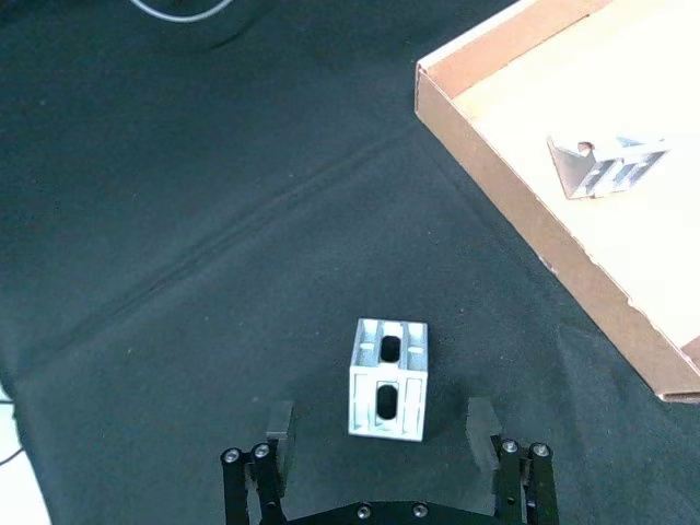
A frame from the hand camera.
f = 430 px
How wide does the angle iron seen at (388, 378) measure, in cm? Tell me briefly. The angle iron seen at (388, 378) has a width of 3.4 cm.
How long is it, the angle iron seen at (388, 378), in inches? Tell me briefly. The physical length of the angle iron seen at (388, 378) comes to roughly 2.2 in.
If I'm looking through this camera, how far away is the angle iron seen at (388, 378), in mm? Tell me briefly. The camera is separated from the angle iron seen at (388, 378) by 186 mm.
